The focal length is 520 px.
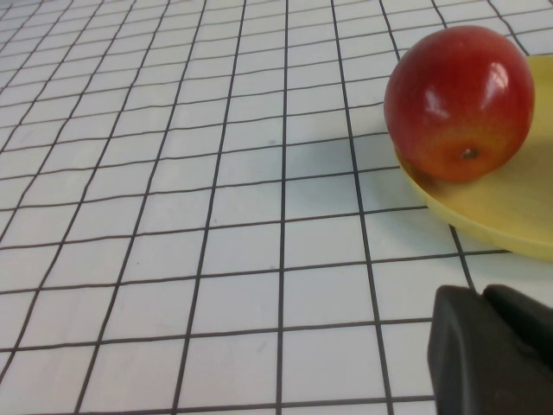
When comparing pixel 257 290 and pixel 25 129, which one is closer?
pixel 257 290

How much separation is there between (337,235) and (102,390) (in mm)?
150

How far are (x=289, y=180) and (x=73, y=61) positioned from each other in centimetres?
33.8

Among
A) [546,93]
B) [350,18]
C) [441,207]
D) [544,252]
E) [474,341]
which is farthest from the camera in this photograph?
[350,18]

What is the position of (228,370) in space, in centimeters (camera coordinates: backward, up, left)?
(-25.3, -7.5, 2.2)

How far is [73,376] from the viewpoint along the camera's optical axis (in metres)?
0.27

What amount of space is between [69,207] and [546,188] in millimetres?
310

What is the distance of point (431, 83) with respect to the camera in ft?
0.90

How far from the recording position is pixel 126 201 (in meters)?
0.37

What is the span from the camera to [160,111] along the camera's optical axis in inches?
17.72

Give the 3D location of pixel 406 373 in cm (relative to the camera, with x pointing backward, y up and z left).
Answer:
(-23.6, -7.1, -6.0)

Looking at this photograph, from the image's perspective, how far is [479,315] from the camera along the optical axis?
3.77 inches

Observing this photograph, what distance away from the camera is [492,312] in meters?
0.10

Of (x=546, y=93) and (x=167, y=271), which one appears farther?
(x=546, y=93)

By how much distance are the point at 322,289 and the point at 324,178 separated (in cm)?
9.4

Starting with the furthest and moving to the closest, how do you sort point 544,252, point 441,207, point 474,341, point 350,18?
point 350,18 > point 441,207 > point 544,252 > point 474,341

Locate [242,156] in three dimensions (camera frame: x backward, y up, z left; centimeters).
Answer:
(-38.2, 4.2, 2.3)

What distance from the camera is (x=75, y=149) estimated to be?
1.411 ft

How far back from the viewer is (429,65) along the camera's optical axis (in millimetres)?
277

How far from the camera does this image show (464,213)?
0.30 meters

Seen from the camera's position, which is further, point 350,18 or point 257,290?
point 350,18

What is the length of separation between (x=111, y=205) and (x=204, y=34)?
26.7cm

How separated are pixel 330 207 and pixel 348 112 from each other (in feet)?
0.35
